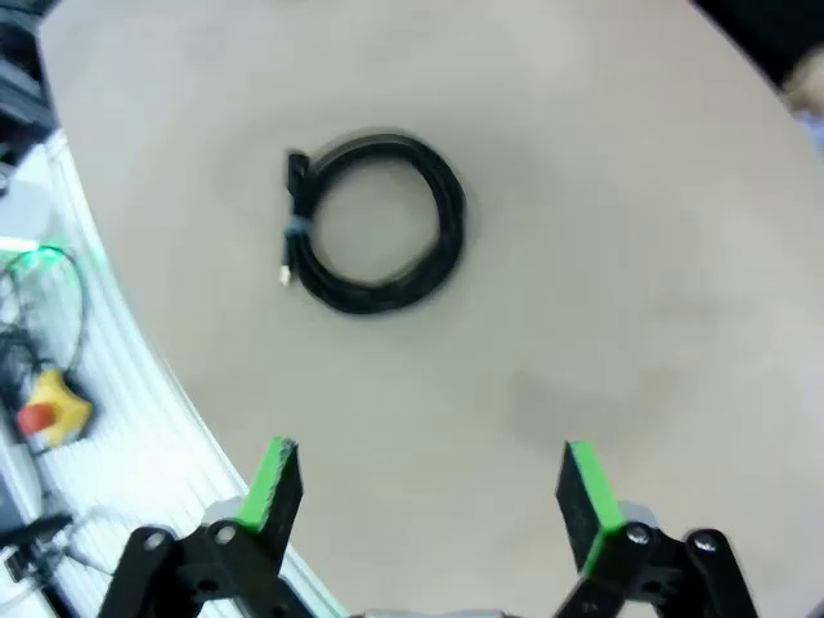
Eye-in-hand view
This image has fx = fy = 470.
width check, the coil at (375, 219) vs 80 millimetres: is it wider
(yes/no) yes
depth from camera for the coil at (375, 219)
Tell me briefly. The coil at (375, 219) sits 339 millimetres from the camera.
